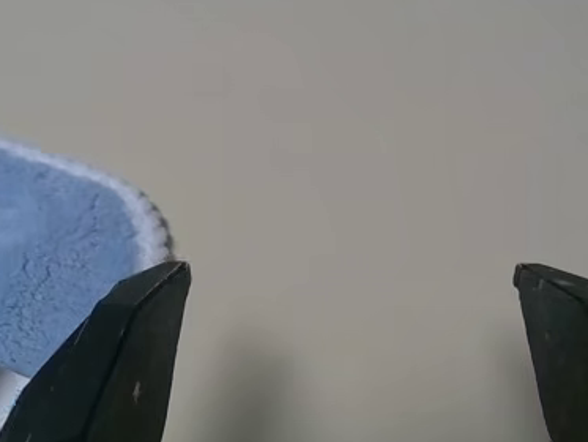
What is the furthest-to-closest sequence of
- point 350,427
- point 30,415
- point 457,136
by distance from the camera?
point 457,136 > point 350,427 > point 30,415

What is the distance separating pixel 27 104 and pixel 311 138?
0.318 ft

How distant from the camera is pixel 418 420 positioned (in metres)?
0.15

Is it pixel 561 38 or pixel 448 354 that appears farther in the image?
pixel 561 38

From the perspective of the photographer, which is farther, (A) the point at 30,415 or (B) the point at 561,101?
(B) the point at 561,101

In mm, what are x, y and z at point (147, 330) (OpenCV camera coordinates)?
(-23, 18, 99)

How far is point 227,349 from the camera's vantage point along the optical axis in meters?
0.16

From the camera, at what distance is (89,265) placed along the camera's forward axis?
6.63 inches

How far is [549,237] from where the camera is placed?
183 millimetres

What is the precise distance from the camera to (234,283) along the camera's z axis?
0.17 meters

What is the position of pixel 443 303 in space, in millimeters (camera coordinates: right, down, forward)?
(41, 23, 169)

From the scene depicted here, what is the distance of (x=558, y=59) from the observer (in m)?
0.23

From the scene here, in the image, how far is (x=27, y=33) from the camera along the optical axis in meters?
0.23

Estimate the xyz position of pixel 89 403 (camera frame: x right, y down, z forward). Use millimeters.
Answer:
(-26, 23, 79)

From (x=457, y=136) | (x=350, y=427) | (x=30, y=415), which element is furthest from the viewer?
(x=457, y=136)

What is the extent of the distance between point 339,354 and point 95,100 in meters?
0.12

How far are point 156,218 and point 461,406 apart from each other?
98mm

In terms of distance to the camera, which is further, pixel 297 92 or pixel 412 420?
pixel 297 92

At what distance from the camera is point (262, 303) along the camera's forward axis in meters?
0.17

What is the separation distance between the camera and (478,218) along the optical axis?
18.6 centimetres

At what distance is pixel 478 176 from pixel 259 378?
9.5 centimetres

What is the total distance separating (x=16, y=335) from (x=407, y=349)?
100mm

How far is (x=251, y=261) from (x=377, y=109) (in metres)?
0.07
